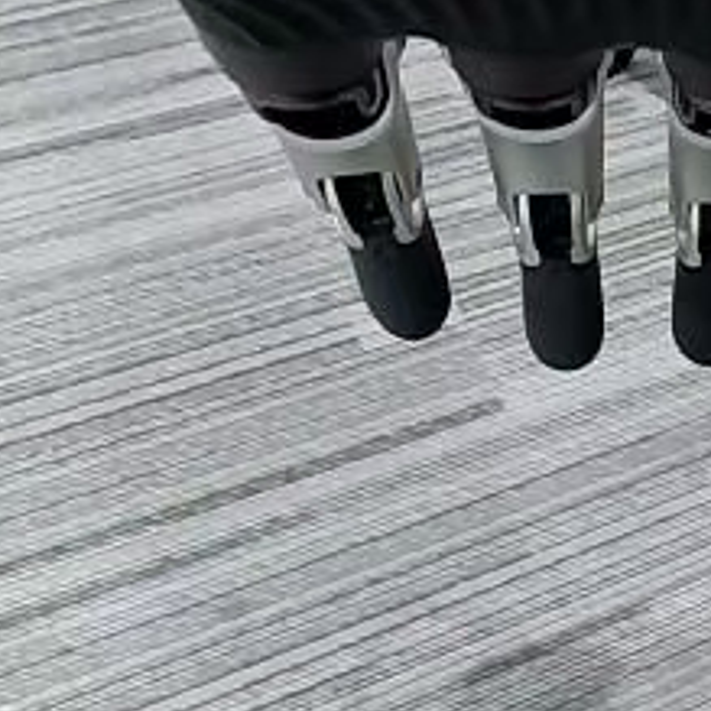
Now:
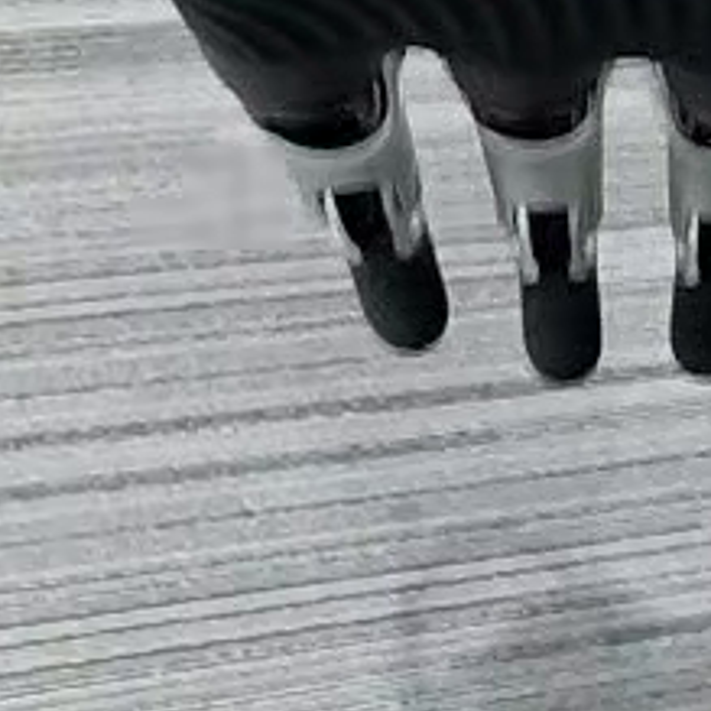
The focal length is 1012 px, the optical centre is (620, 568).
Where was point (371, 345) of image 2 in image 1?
[168, 454]
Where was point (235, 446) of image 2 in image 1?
[41, 586]
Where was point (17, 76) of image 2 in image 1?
out of view
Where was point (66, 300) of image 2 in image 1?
out of view
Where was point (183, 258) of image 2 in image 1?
out of view
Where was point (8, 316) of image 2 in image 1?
out of view
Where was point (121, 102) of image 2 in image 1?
out of view
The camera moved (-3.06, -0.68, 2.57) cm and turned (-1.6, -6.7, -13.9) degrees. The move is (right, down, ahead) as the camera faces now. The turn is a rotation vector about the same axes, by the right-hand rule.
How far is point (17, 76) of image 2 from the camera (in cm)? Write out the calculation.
Same point in image 1: out of view, so can't triangulate
Depth by eye ~ 69.8 cm
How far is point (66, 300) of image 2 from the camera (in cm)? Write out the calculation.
Same point in image 1: out of view, so can't triangulate
Depth by eye ~ 65.3 cm
